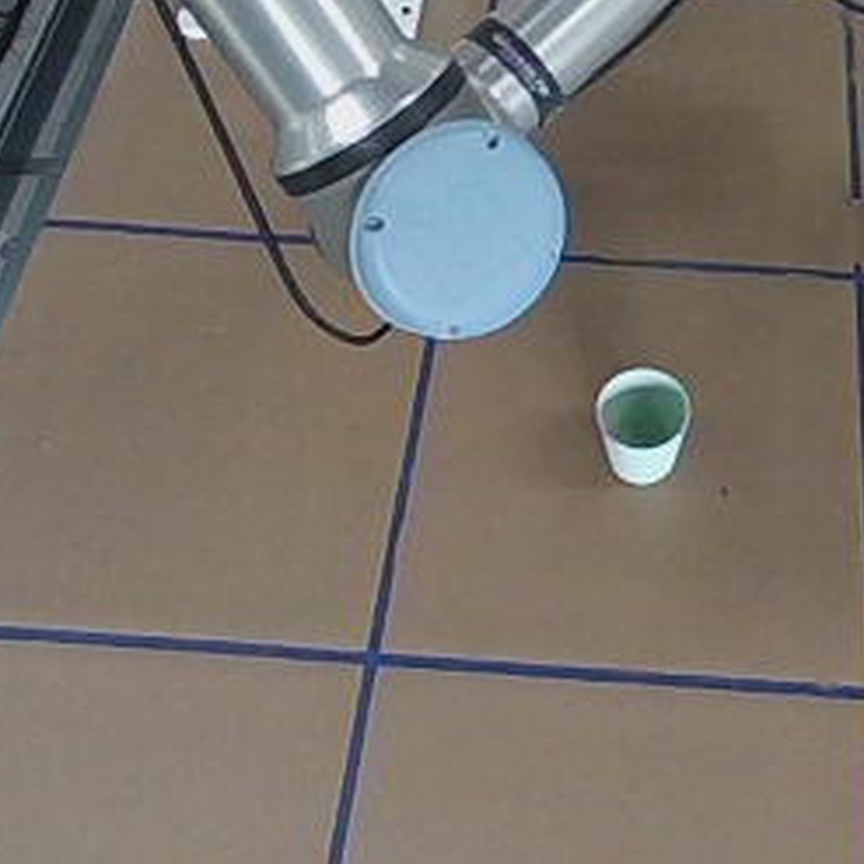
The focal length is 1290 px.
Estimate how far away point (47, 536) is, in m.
1.083
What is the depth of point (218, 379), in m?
1.167
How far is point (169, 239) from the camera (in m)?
1.261
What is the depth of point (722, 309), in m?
1.218
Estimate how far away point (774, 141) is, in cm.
133.4
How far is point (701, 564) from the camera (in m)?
1.065
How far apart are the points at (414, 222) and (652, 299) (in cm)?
58.5
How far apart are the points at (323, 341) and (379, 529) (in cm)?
20.0
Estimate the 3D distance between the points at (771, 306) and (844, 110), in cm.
26.7
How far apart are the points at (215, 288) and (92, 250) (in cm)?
13.5
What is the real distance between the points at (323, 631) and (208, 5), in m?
0.572
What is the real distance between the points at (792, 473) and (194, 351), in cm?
55.5
